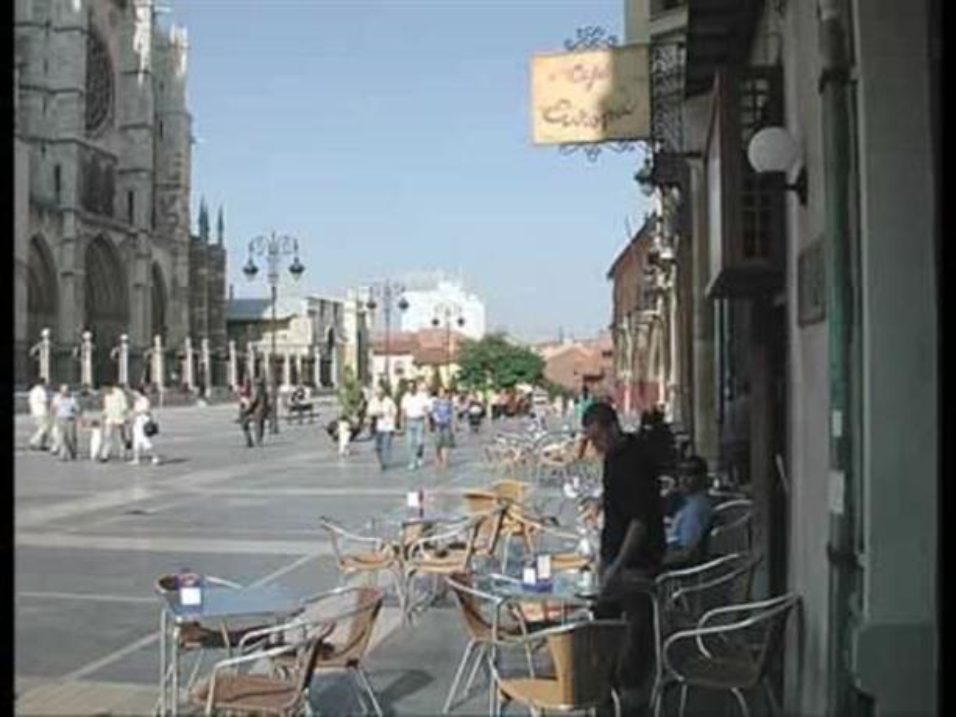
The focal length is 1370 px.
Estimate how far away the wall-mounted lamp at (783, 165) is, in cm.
609.0
